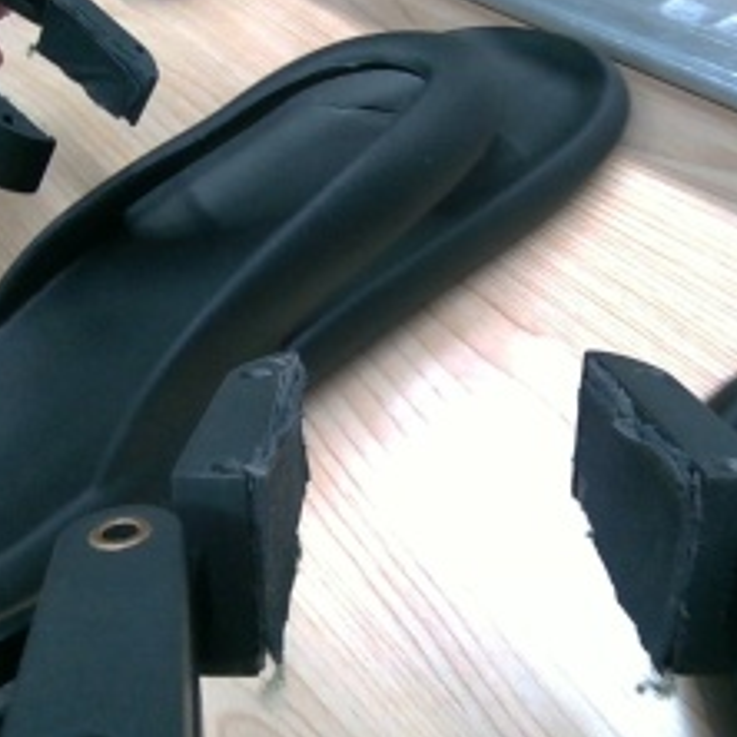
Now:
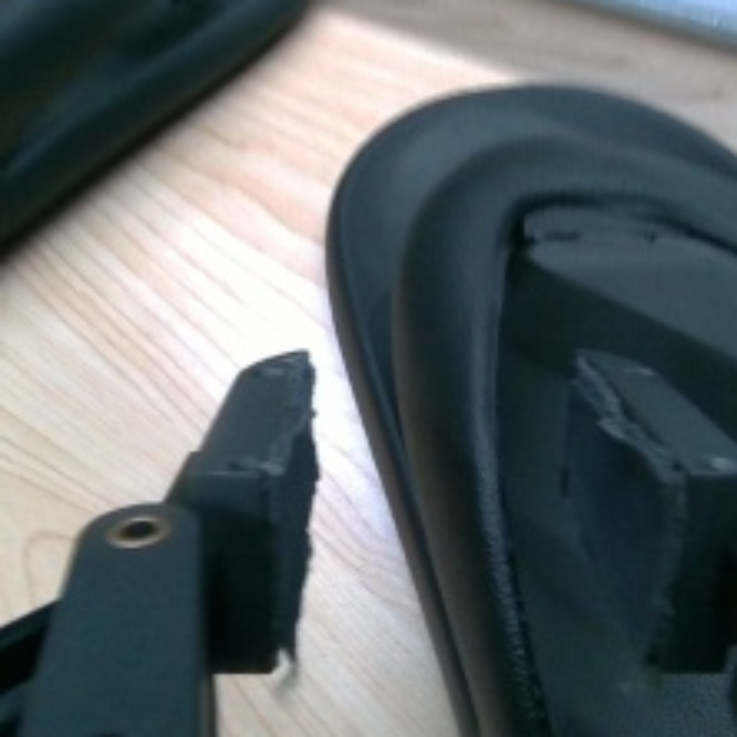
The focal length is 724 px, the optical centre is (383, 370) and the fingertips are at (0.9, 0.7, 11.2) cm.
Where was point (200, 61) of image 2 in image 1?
[501, 220]
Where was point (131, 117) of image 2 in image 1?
[421, 283]
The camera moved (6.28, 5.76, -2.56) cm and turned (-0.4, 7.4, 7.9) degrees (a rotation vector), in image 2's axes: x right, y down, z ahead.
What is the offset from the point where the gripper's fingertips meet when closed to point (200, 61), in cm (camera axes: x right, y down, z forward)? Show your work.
In image 1: (501, 220)
Lens distortion: small
Corrected for the turn = (501, 220) rotated by (0.4, -7.4, -7.9) degrees = (385, 208)
Parallax in x = 385 − 200 = 185 px
Pixels from centre = 385 − 383 = 2 px
Depth = (focal length × move right − pixels from centre × move ahead) ÷ parallax = (724 × 6.28 − 2 × (-2.56)) ÷ 185 = (4546.72 − (-5.12)) ÷ 185 = 4551.84 ÷ 185 = 24.6 cm
Right of the camera = (x − centre x) × depth ÷ focal length = (200 − 383) × 24.6 ÷ 724 = -6.2 cm
Down from the camera = (y − centre y) × depth ÷ focal length = (61 − 370) × 24.6 ÷ 724 = -10.5 cm
Offset = (right, down, depth) − fingertips = (-6.2, -10.5, 24.6) − (0.9, 0.7, 11.2) = (-7.1, -11.2, 13.4) cm
Between the fingers? no
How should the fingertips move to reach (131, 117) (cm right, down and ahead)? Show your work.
In image 1: (421, 283)
Lens distortion: small
Corrected for the turn = (421, 283) rotated by (0.4, -7.4, -7.9) degrees = (315, 280)
Parallax in x = 315 − 131 = 184 px
Pixels from centre = 315 − 383 = -68 px
Depth = (focal length × move right − pixels from centre × move ahead) ÷ parallax = (724 × 6.28 − (-68) × (-2.56)) ÷ 184 = (4546.72 − 174.08) ÷ 184 = 4372.64 ÷ 184 = 23.8 cm
Right of the camera = (x − centre x) × depth ÷ focal length = (131 − 383) × 23.8 ÷ 724 = -8.3 cm
Down from the camera = (y − centre y) × depth ÷ focal length = (117 − 370) × 23.8 ÷ 724 = -8.3 cm
Offset = (right, down, depth) − fingertips = (-8.3, -8.3, 23.8) − (0.9, 0.7, 11.2) = (-9.2, -9.0, 12.6) cm
Between the fingers? no
